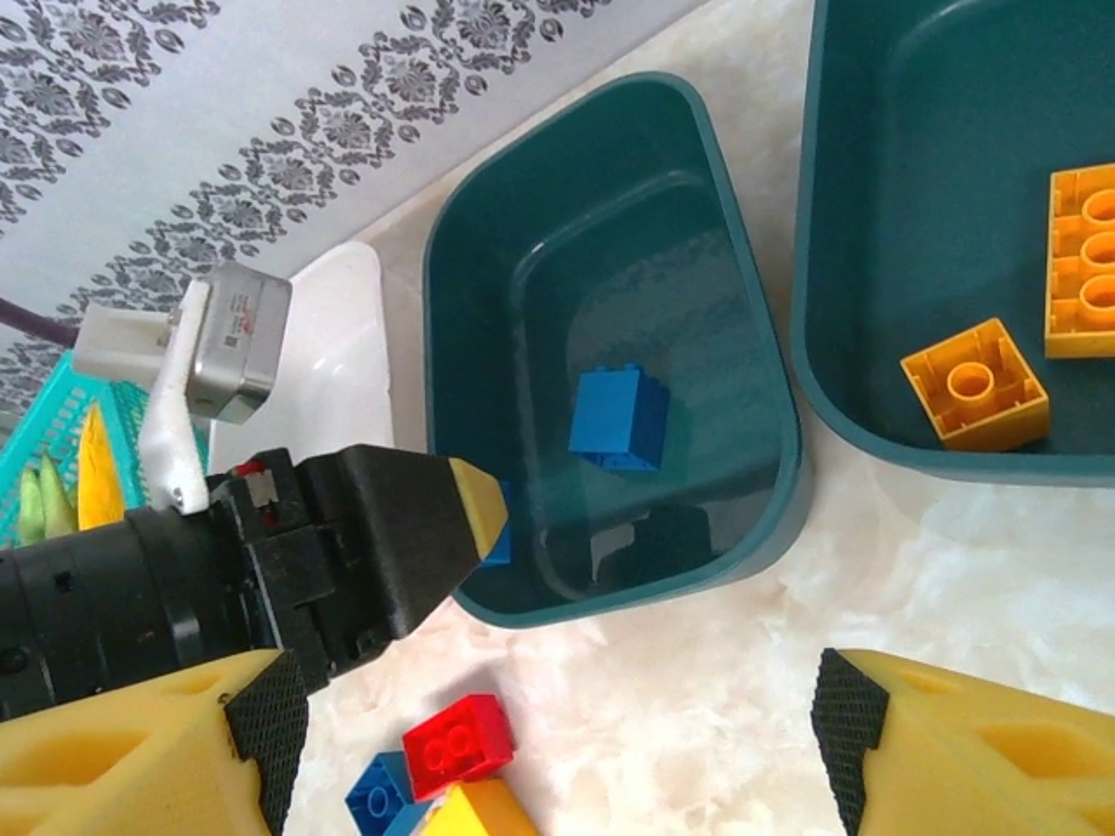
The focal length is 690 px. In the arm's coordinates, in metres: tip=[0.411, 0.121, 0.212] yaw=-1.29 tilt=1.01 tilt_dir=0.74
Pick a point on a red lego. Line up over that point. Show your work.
Red lego: pixel (457, 741)
Where the gripper would land: (882, 706)
Gap right in the picture ≈ -0.185 m
Gap up in the picture ≈ -0.012 m
Picture right, in the arm's axes = (cos(yaw), sin(yaw)) = (cos(-1.29), sin(-1.29)) = (0.277, -0.961)
Picture up, in the arm's axes = (-sin(yaw), cos(yaw)) = (0.961, 0.277)
Move = gap right × picture right + gap up × picture up = -0.185 × (0.277, -0.961) + (-0.012) × (0.961, 0.277) = (-0.063, 0.174) m
New position = tip + move = (0.411, 0.121) + (-0.063, 0.174) = (0.348, 0.295) m
Length of the move = √((-0.063)² + 0.174²) = 0.185 m
Lined up before the move (within 0.02 m)? 0.185 ≥ 0.02, so no
